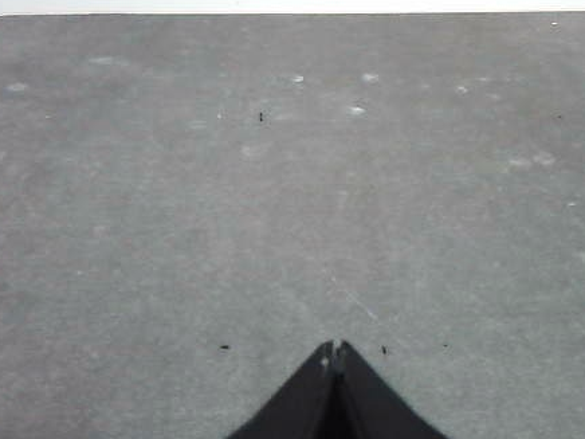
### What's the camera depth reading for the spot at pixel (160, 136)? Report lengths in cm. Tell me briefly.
I'd estimate 46.1 cm.

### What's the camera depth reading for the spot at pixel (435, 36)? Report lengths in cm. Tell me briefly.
I'd estimate 63.1 cm.

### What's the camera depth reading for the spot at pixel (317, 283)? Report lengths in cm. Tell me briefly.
I'd estimate 31.4 cm.

